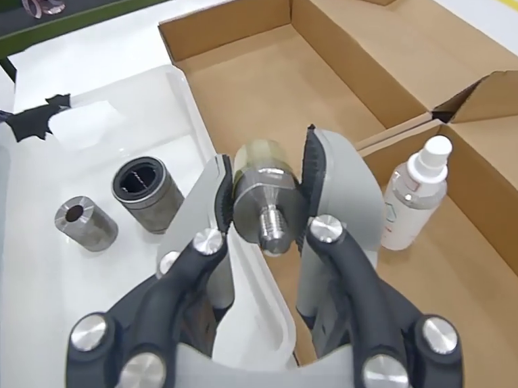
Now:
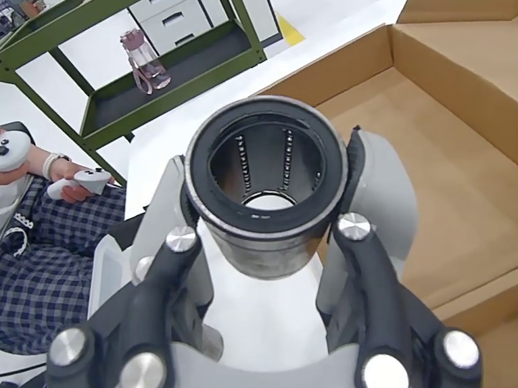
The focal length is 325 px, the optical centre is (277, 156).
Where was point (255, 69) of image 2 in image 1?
[161, 6]
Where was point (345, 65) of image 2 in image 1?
[250, 13]
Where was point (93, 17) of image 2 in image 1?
out of view
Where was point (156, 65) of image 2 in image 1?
out of view
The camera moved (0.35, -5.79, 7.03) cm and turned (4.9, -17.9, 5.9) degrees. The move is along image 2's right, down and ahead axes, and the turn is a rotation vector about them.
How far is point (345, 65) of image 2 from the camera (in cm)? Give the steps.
Same point in image 1: (250, 13)
Lens distortion: small
Without the rotation = (250, 13) rotated by (-4.9, 17.9, -5.9) degrees = (339, 41)
Parallax in y = 41 - 65 = -24 px
Pixels from centre = 41 - 156 = -115 px
Depth = (focal length * move down - pixels from centre * move ahead) / parallax = (325 * (-5.79) - (-115) * 7.03) / (-24) = (-1881.75 - (-808.45)) / (-24) = -1073.3 / (-24) = 44.7 cm
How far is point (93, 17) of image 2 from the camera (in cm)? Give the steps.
Same point in image 1: out of view, so can't triangulate
Depth by eye ~ 82.5 cm
